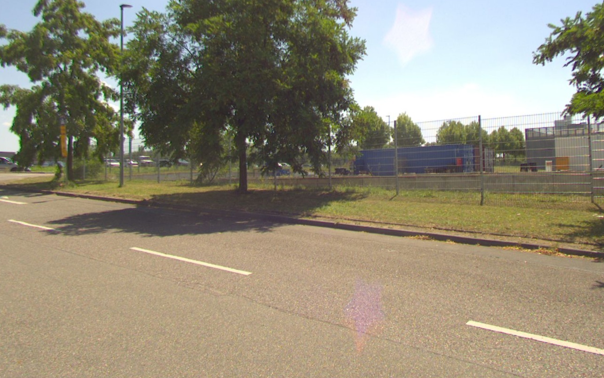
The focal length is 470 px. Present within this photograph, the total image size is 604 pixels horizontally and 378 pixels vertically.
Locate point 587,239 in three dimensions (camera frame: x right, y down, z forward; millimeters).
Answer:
(4343, 745, 6978)

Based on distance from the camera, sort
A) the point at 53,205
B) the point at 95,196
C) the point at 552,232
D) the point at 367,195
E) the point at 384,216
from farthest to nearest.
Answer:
the point at 95,196, the point at 53,205, the point at 367,195, the point at 384,216, the point at 552,232

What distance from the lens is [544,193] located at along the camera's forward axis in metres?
11.6

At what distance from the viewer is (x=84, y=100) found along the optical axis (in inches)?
928

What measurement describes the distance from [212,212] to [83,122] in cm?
1407

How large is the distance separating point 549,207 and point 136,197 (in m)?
12.2

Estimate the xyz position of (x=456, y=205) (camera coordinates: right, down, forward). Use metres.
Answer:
(3.60, 0.37, 10.79)

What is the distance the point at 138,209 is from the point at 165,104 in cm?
298

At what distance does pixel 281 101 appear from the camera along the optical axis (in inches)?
501

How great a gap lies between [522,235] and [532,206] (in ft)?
9.10

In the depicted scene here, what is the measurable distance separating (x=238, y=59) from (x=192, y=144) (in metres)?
4.55

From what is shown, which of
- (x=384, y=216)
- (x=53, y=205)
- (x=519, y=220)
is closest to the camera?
(x=519, y=220)

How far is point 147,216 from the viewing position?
1222 cm

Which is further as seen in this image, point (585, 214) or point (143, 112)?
point (143, 112)

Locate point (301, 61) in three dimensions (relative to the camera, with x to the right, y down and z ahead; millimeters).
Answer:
(4, -3438, 12919)

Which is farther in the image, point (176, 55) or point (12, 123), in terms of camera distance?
point (12, 123)

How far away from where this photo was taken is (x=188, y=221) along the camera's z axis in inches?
437

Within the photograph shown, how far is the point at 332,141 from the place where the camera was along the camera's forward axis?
561 inches

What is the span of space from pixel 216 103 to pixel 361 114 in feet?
15.1

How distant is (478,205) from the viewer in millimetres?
10671

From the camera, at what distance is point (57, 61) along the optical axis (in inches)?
853

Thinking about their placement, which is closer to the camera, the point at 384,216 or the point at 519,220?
the point at 519,220

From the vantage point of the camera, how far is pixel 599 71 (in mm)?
8411
